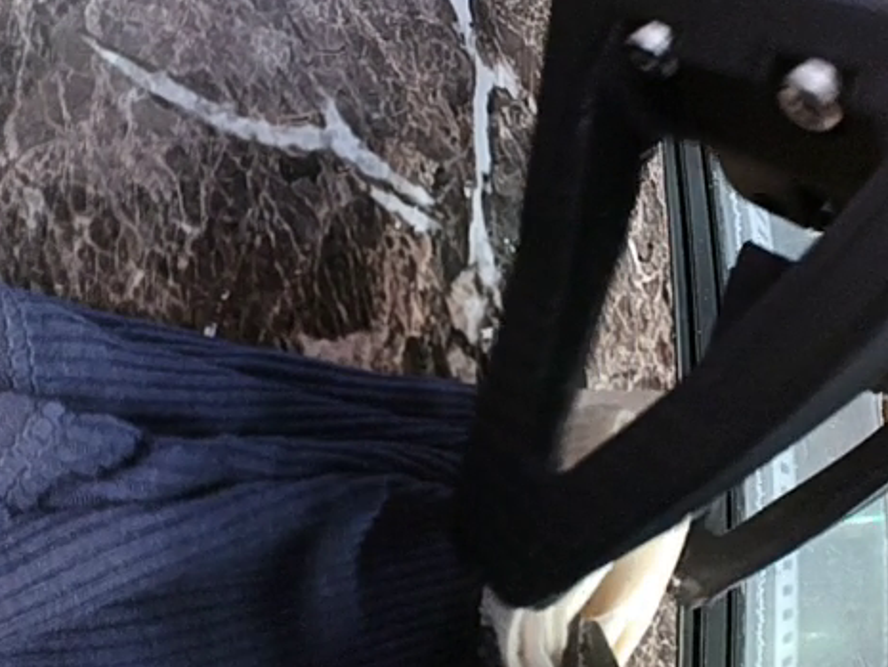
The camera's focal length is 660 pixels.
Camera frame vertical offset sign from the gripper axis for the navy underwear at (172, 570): Up
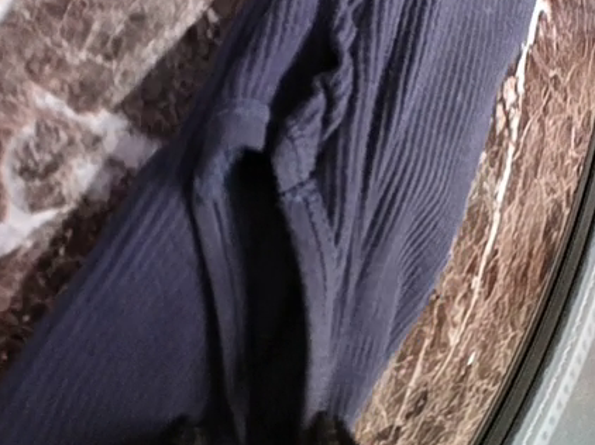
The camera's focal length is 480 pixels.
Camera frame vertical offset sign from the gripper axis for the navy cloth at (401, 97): Up
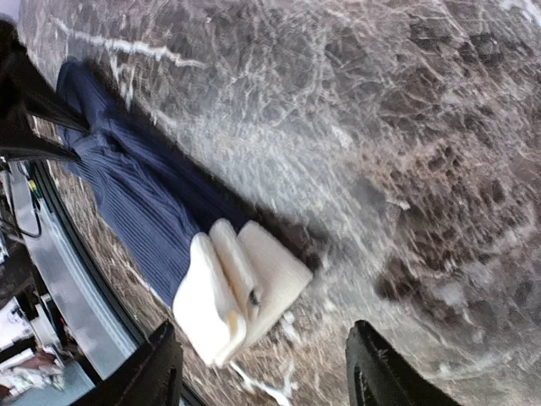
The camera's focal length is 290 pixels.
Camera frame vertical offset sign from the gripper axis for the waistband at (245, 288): Up
